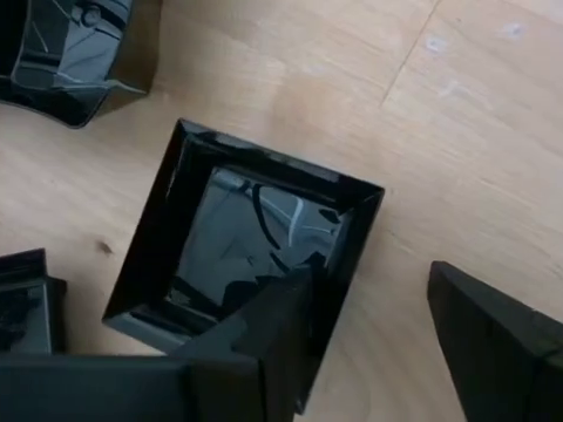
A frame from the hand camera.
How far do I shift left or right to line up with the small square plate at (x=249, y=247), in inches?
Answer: The sideways correction needed to align the end effector with the small square plate at (x=249, y=247) is 1.4 in to the left.
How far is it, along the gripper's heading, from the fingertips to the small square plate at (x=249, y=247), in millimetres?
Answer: The forward distance from the fingertips along the gripper's axis to the small square plate at (x=249, y=247) is 7 mm.
